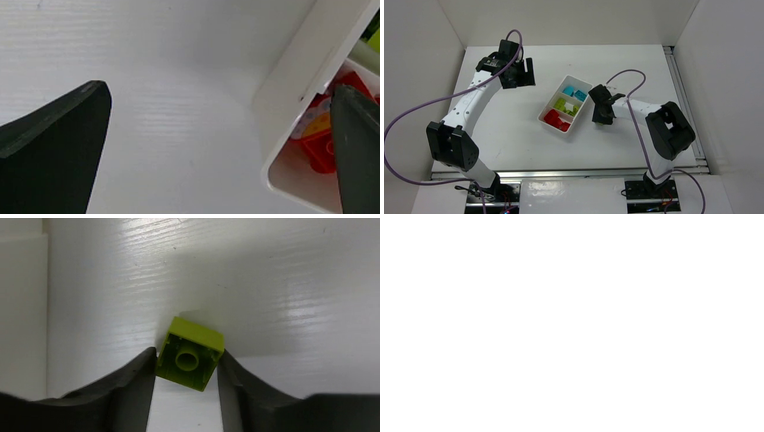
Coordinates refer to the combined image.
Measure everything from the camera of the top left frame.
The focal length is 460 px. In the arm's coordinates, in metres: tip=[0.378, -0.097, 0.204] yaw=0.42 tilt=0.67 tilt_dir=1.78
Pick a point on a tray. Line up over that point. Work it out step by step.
Tray: at (343, 15)
Spot straight below the gripper: (181, 6)
Error right in the image: about 0.096 m
Error up in the image: about 0.002 m
Image right, in the arm's axes = (cos(yaw), sin(yaw)) = (cos(0.42), sin(0.42)) = (0.913, 0.408)
Image up, in the arm's axes = (-sin(yaw), cos(yaw)) = (-0.408, 0.913)
Move = error right * image right + error up * image up = 0.096 * (0.913, 0.408) + 0.002 * (-0.408, 0.913) = (0.087, 0.041) m
New position = tip + move = (0.378, -0.097) + (0.087, 0.041) = (0.465, -0.056) m
Length of the move = sqrt(0.087^2 + 0.041^2) = 0.096 m
Already lined up (within 0.02 m)? 0.096 >= 0.02, so no
